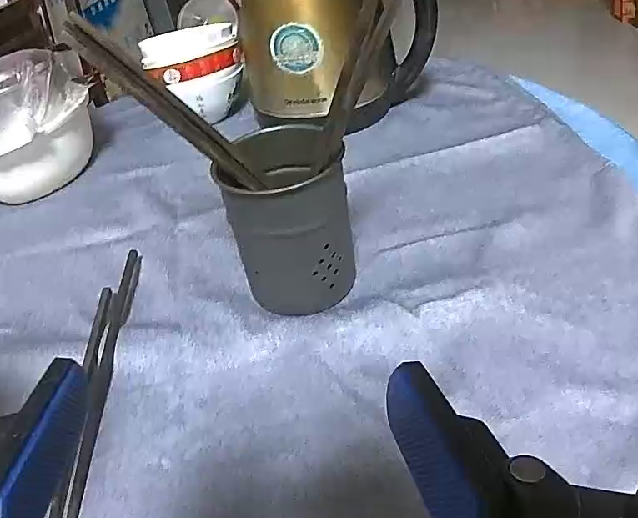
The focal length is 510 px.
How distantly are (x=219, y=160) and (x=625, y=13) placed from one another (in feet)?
10.887

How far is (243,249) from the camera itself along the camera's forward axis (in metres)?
0.317

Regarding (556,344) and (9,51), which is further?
(9,51)

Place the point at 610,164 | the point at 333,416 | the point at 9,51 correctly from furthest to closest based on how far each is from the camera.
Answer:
1. the point at 9,51
2. the point at 610,164
3. the point at 333,416

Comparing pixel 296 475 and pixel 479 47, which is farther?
pixel 479 47

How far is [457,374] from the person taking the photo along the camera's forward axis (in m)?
0.285

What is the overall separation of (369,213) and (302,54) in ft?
0.578

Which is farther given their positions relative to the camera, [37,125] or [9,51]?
[9,51]

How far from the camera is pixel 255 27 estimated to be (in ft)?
1.564

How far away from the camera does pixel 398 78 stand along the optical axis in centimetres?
52.8

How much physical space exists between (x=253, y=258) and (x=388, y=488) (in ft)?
0.518

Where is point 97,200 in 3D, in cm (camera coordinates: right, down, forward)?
(-22.9, -6.0, 49.4)

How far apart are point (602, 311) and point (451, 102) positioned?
1.078ft

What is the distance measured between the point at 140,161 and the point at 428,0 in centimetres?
36.2

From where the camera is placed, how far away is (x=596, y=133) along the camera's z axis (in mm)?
451

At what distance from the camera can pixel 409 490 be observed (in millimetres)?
236

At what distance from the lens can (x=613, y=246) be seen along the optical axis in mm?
335

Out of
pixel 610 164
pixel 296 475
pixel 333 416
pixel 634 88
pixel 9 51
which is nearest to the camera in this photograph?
pixel 296 475

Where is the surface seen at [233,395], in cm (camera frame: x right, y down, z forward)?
(-4.8, 8.1, 29.2)

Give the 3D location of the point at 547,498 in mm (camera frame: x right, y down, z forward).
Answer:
(39, 39, 72)

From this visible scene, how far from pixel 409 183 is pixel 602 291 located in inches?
7.58

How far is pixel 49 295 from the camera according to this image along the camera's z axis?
385 millimetres

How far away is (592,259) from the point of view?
33.2cm
